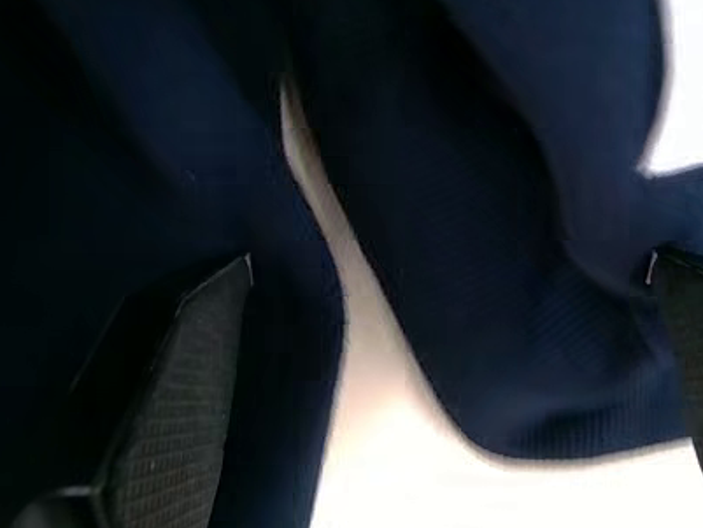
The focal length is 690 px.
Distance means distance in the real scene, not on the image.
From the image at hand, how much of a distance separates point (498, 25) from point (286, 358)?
0.057 metres

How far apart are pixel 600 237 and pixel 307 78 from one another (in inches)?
1.84

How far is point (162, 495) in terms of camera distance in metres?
0.070

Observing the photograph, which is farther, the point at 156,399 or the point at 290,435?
the point at 290,435

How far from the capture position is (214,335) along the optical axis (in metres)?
0.085

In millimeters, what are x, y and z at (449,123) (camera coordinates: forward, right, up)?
(95, 14, 20)

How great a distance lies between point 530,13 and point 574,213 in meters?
0.030

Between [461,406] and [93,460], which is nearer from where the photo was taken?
[93,460]

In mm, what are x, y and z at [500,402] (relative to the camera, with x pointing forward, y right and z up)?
(117, 25, -23)

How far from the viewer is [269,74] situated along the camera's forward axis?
9.4 cm

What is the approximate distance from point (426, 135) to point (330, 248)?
25 millimetres

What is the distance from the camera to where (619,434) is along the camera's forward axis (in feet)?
0.402

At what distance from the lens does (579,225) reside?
9.4 centimetres

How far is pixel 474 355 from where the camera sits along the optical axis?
0.372 ft

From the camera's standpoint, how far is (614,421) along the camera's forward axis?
12.0cm

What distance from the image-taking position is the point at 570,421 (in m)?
0.121

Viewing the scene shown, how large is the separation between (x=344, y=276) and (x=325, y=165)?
2.0 cm

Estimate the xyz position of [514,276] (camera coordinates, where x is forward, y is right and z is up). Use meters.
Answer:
(0.105, 0.025, -0.002)

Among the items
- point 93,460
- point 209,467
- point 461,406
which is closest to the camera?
point 93,460

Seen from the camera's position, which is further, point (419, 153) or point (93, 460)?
point (419, 153)

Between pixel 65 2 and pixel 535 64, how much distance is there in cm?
5.5

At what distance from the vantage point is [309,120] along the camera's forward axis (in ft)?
0.328

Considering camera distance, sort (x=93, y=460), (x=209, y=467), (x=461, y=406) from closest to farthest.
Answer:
1. (x=93, y=460)
2. (x=209, y=467)
3. (x=461, y=406)
